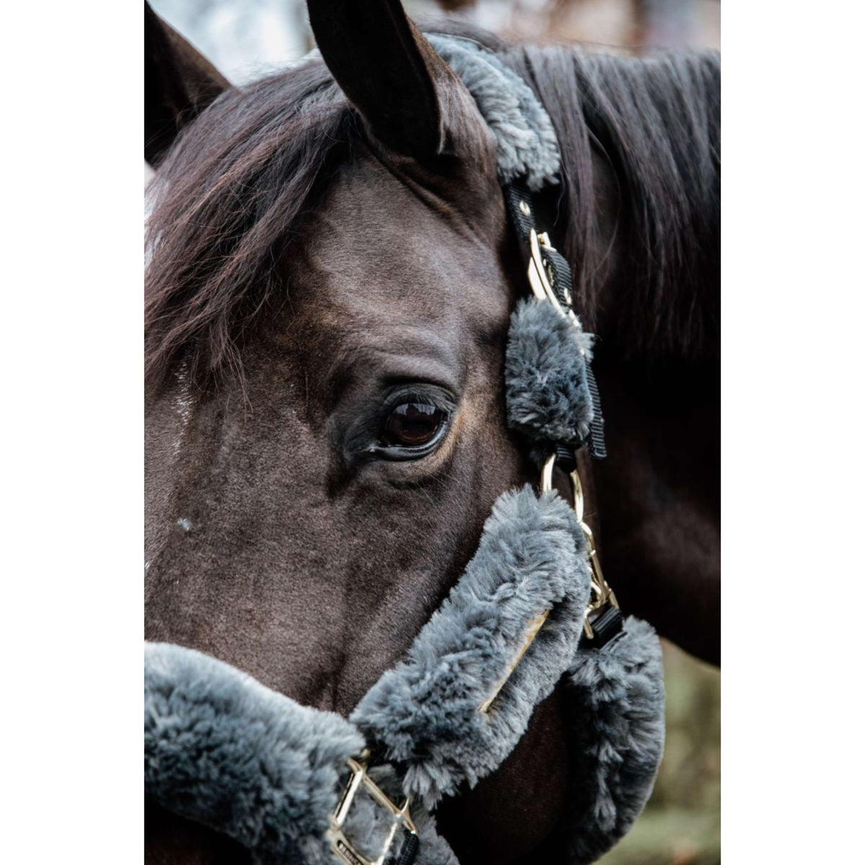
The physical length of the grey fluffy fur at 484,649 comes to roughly 17.6 cm.
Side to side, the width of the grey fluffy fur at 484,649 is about 7.4 cm.
